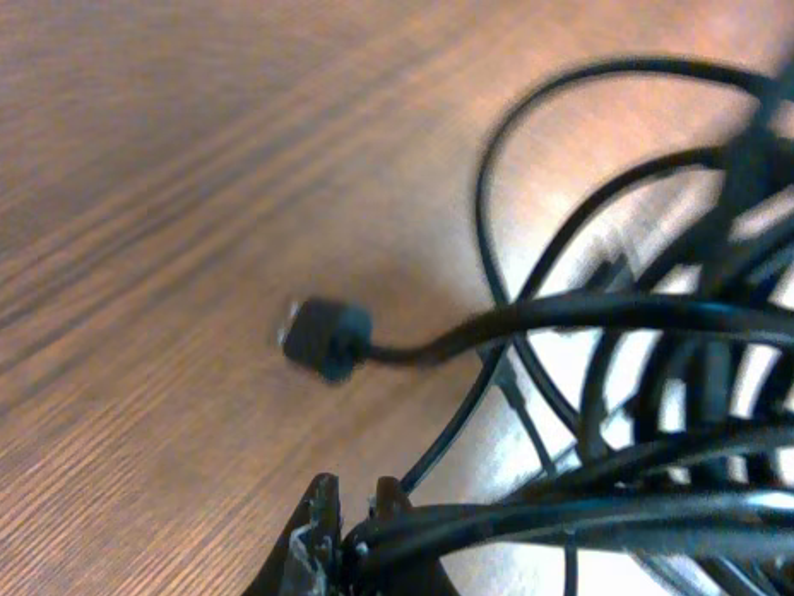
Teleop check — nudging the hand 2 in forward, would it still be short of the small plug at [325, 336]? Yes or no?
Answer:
Yes.
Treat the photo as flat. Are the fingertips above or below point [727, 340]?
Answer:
Below.
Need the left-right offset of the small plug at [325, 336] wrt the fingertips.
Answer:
15 mm left.
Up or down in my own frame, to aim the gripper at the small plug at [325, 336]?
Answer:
Down.
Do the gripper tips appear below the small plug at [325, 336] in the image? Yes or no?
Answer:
Yes.
